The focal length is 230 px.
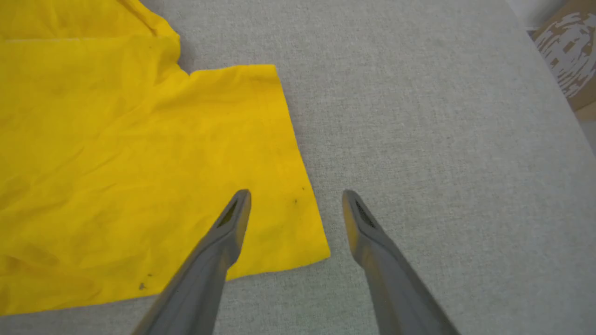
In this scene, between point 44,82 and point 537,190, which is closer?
point 44,82

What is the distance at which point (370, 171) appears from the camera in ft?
0.498

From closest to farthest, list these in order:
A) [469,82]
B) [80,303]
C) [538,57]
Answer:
[80,303] → [469,82] → [538,57]

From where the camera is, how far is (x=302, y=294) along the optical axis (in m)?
0.133

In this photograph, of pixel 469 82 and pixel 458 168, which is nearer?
pixel 458 168

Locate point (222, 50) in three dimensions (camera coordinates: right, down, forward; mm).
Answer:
(-55, -86, 171)

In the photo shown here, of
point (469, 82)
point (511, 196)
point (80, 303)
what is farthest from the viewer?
point (469, 82)

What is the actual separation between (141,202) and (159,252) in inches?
1.23

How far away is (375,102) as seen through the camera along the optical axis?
166 millimetres

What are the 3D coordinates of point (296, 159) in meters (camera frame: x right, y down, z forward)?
(0.000, -0.004, 0.148)

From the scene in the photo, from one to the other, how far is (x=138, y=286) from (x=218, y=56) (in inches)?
6.24

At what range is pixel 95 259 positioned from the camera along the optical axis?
0.126m

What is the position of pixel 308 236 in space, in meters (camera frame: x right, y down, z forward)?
(0.007, 0.042, 0.139)

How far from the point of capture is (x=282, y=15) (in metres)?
0.188

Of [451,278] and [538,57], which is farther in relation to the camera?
[538,57]

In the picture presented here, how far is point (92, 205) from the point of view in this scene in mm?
130

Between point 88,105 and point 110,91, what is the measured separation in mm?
16

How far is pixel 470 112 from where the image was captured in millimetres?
171

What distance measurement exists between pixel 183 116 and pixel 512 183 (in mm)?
231

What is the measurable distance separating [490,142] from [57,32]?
0.315 m

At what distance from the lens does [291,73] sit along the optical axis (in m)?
0.169

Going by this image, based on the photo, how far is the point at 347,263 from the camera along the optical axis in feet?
0.451

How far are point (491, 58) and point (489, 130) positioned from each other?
0.075 metres
